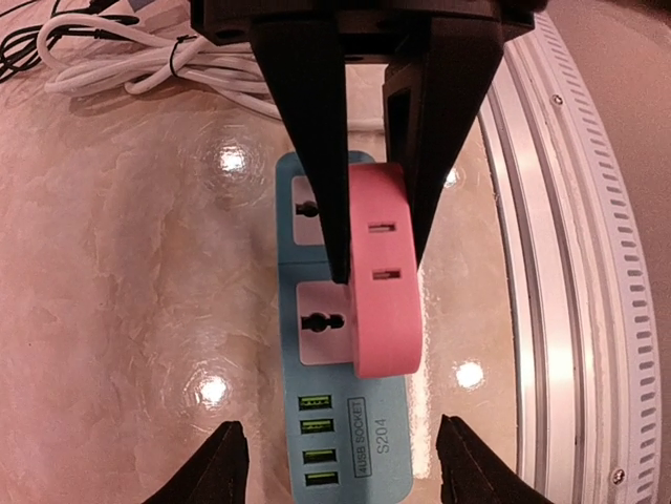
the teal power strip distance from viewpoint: 0.132 metres.
